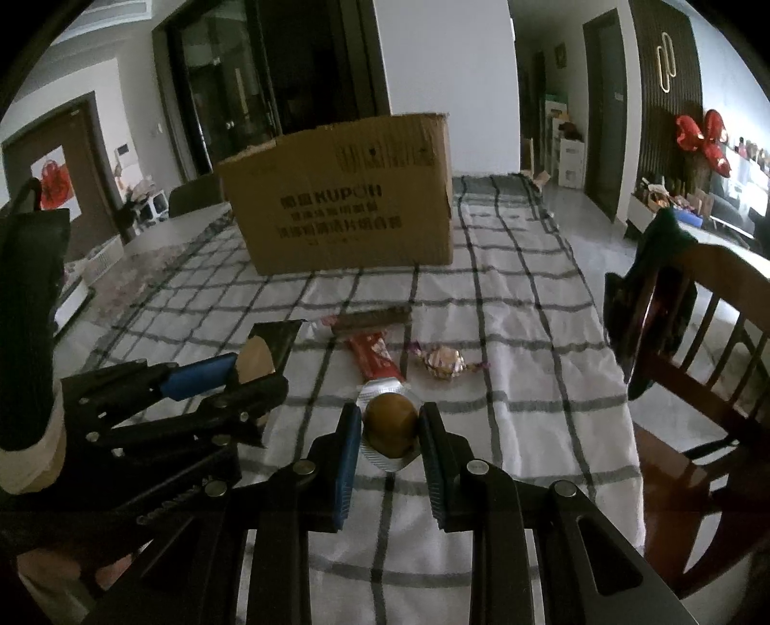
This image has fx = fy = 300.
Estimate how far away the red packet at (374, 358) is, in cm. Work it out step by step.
Actual size ≈ 2.2 cm
Edge pixels: (358, 366), (388, 353)
Size in the image = √((388 − 358)² + (366 − 353)²) = 33 px
Depth = focal length × actual size ÷ size in the image = 300 × 2.2 ÷ 33 = 20.0 cm
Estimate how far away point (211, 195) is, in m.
0.812
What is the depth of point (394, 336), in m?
0.232
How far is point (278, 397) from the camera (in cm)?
14.8
